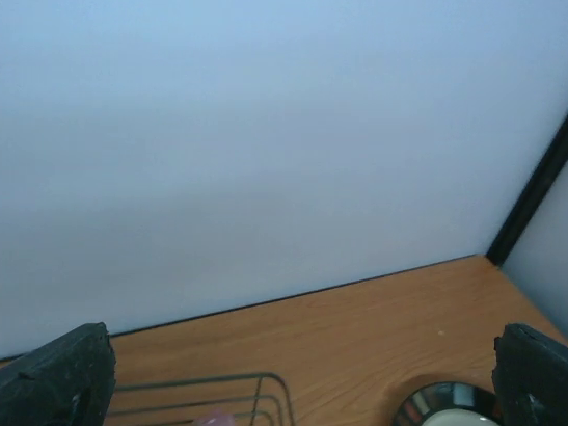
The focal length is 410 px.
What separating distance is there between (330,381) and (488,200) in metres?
0.422

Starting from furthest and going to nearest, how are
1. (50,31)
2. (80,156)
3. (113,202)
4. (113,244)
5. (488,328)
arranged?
(488,328) > (113,244) > (113,202) > (80,156) > (50,31)

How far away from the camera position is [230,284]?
0.615 metres

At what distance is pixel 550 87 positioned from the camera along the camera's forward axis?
1.919ft

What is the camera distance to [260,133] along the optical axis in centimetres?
46.8

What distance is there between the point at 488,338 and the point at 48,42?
706 mm

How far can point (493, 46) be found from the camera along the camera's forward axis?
1.643 ft

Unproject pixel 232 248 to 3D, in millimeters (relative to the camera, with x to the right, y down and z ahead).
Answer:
(-72, 49, 569)

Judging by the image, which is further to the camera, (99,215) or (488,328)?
(488,328)

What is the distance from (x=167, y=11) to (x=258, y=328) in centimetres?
44.7

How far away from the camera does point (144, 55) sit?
37.4 cm

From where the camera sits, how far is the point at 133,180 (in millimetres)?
451

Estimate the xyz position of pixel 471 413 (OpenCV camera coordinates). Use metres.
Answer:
(0.251, 0.267, 0.538)

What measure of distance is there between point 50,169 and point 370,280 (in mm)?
524

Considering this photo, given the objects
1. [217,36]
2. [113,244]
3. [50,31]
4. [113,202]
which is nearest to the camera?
[50,31]

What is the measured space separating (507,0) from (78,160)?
518mm

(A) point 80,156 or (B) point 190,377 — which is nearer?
(A) point 80,156

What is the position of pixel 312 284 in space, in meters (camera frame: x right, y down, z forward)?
(0.047, 0.119, 0.685)

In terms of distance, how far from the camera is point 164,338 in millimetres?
594

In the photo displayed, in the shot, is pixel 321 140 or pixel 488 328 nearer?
pixel 321 140

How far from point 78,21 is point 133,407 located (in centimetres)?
43.9

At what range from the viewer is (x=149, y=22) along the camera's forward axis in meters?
0.357

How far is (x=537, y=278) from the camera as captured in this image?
30.03 inches
